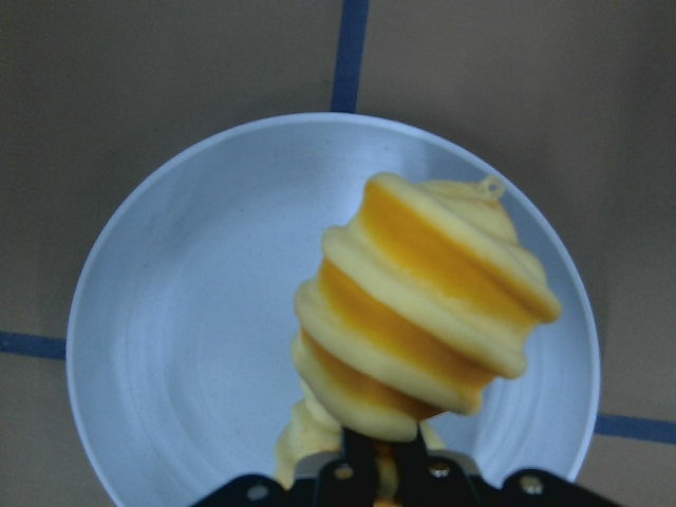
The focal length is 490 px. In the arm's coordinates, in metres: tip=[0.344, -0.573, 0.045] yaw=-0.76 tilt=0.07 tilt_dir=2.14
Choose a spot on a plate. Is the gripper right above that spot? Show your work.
Plate: pixel (184, 388)
Spot straight below the gripper: (376, 376)
Gap right in the picture ~ -0.083 m
Gap up in the picture ~ -0.004 m
Picture right, in the arm's axes = (cos(yaw), sin(yaw)) = (cos(-0.76), sin(-0.76)) = (0.725, -0.689)
Picture up, in the arm's axes = (-sin(yaw), cos(yaw)) = (0.689, 0.725)
Move = gap right * picture right + gap up * picture up = -0.083 * (0.725, -0.689) + (-0.004) * (0.689, 0.725) = (-0.063, 0.054) m
Target = tip + move = (0.344, -0.573) + (-0.063, 0.054) = (0.281, -0.519) m
Length of the move = sqrt((-0.063)**2 + 0.054**2) = 0.083 m
Lined up (within 0.02 m)? 0.083 >= 0.02, so no
